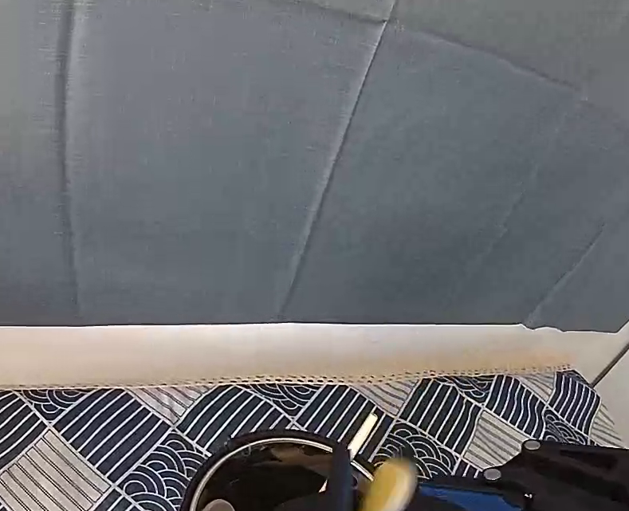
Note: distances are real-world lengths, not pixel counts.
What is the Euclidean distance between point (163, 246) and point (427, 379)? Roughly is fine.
about 300 millimeters

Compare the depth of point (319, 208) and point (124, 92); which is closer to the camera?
point (124, 92)

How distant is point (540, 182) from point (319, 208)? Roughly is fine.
about 222 millimeters

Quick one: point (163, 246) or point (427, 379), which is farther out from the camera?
point (427, 379)

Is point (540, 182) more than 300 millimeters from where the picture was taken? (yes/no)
yes

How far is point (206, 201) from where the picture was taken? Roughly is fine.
about 375 millimeters

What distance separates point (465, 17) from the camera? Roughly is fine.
about 323 millimeters

